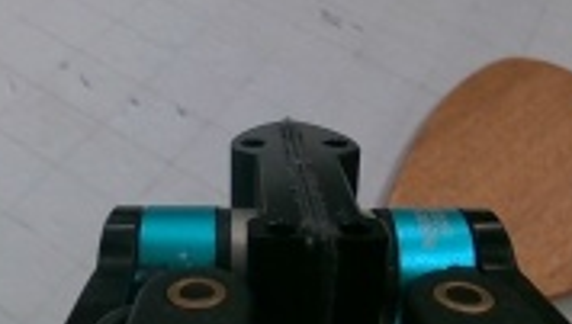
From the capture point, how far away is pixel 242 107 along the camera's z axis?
212 mm

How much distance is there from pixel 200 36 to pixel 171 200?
0.068m

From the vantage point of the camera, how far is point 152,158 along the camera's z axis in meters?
0.191

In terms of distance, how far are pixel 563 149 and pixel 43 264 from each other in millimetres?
156

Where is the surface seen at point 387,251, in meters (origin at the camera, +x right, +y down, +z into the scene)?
(0.010, 0.009, 0.075)

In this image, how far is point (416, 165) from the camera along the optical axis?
204 millimetres

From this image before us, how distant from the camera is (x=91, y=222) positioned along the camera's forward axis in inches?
6.83

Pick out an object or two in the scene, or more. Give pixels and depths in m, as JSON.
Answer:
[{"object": "blade", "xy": [554, 178], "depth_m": 0.212}]

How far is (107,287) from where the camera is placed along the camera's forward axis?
2.86 inches

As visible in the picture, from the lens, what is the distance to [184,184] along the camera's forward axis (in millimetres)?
188

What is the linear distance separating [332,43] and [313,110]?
0.034 meters

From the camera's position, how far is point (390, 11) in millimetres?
260

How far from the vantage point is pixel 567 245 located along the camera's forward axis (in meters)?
0.197

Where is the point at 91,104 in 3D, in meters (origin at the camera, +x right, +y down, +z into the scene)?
(-0.057, -0.017, 0.199)

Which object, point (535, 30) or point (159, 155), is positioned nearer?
point (159, 155)

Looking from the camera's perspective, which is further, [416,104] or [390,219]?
[416,104]
